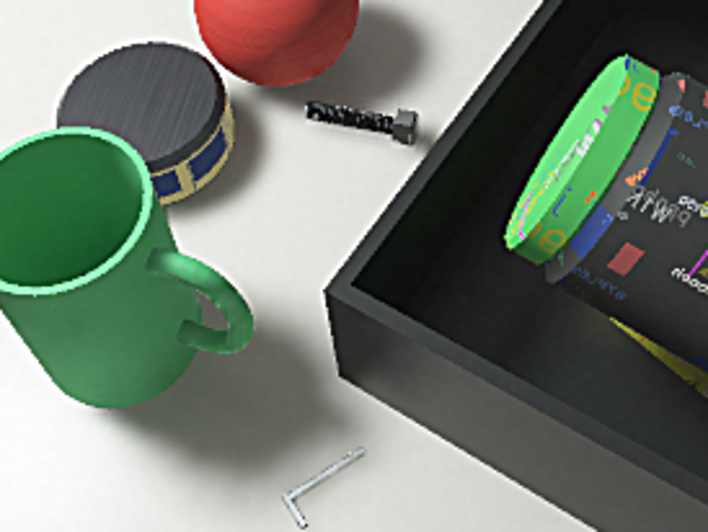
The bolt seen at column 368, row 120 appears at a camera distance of 0.499 metres.
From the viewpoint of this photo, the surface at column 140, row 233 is 0.364 metres away.
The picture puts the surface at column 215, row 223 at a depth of 0.487 metres.
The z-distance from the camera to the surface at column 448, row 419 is 0.405 metres.
